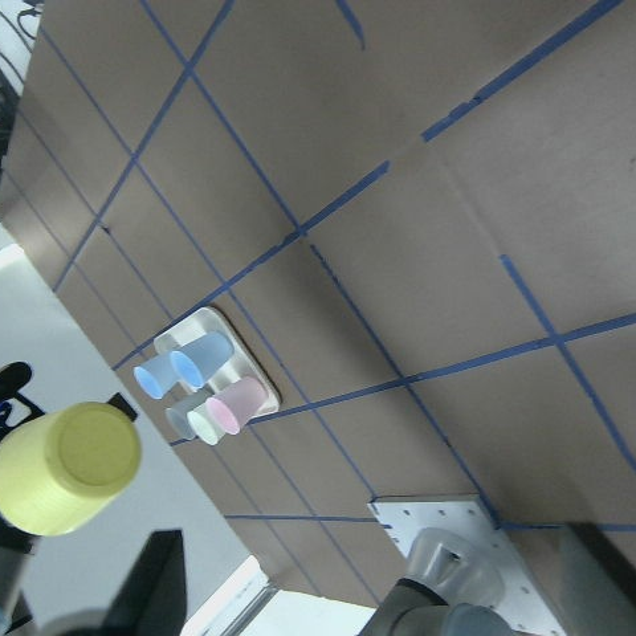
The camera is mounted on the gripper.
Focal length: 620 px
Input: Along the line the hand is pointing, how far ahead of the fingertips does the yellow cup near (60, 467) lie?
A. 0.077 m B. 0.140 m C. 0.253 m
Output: C.
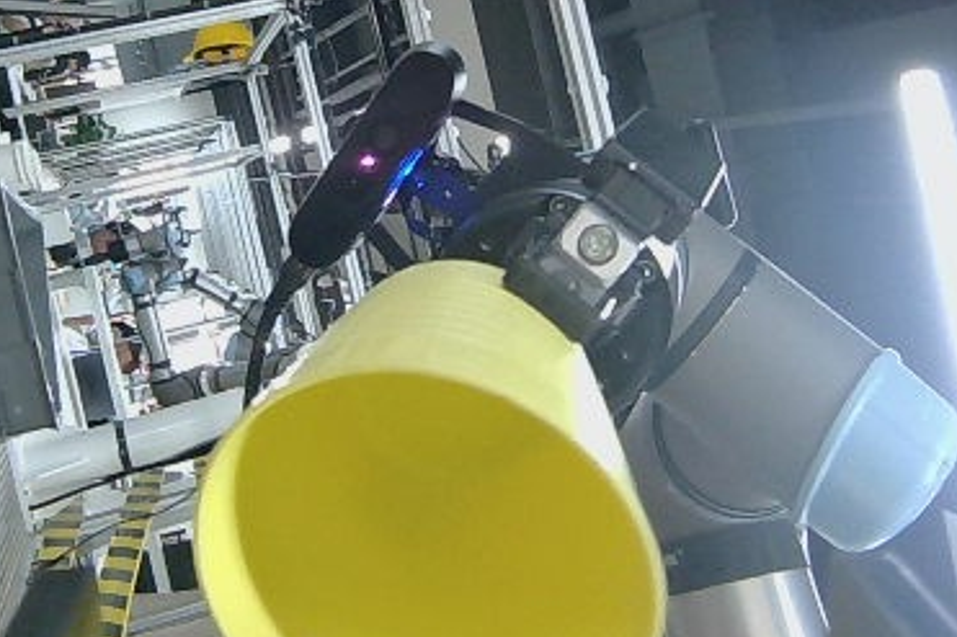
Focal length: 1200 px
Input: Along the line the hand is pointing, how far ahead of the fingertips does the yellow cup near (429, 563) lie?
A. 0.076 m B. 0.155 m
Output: B.
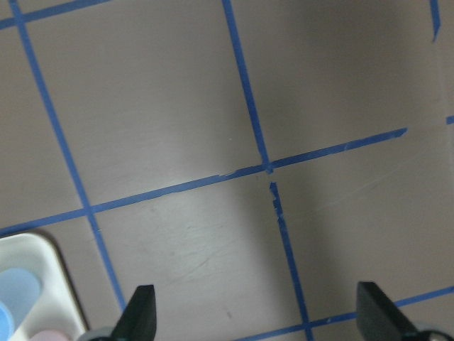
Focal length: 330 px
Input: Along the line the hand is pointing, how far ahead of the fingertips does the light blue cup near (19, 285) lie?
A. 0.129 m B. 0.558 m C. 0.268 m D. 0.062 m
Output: C.
